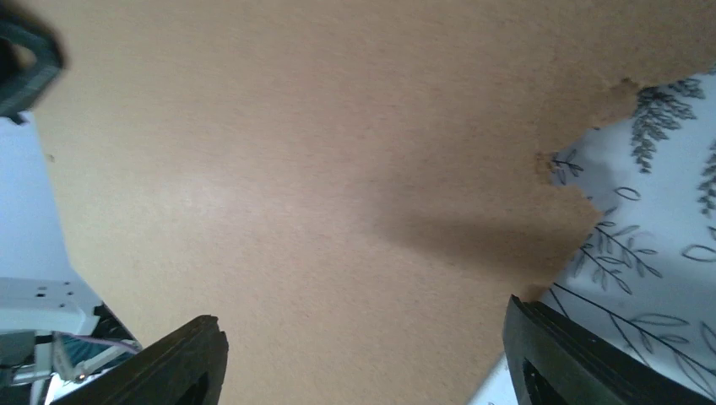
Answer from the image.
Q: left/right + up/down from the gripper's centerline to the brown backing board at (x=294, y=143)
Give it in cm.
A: 3.0cm left / 3.2cm up
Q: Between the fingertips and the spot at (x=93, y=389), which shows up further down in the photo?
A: the spot at (x=93, y=389)
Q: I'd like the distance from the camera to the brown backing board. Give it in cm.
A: 14.7cm
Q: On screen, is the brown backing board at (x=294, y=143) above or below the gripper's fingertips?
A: above
